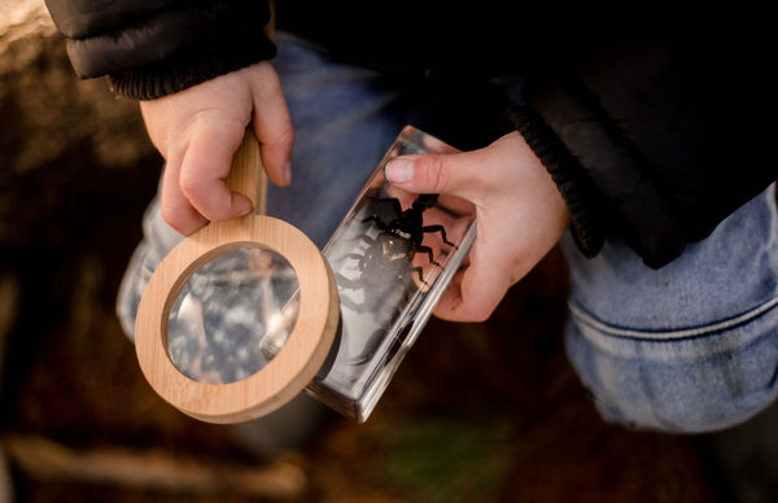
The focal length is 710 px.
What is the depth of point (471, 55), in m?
0.304
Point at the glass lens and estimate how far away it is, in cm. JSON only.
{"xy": [234, 315], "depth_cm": 25.5}
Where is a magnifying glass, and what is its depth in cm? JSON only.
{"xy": [272, 291], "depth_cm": 25.1}
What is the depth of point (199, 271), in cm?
24.9
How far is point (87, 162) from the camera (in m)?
0.405
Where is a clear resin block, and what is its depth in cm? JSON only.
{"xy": [388, 279], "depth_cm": 27.4}
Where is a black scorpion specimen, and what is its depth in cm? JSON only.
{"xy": [390, 262], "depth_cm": 27.7}
